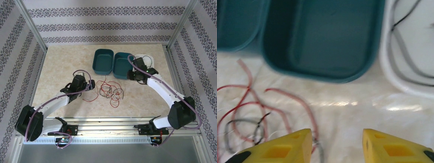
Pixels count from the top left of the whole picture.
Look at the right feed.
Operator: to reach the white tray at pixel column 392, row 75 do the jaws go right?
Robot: yep
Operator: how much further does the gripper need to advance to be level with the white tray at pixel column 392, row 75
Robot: 86 millimeters
